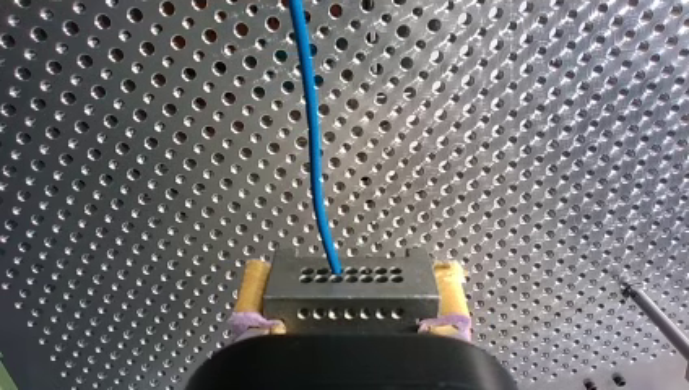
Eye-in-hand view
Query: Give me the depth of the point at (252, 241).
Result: 38.1 cm
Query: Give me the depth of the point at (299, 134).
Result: 34.1 cm
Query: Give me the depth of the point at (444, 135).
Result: 35.1 cm
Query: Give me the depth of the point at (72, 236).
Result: 36.8 cm
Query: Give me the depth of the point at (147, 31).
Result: 30.2 cm
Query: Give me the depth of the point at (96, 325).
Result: 40.8 cm
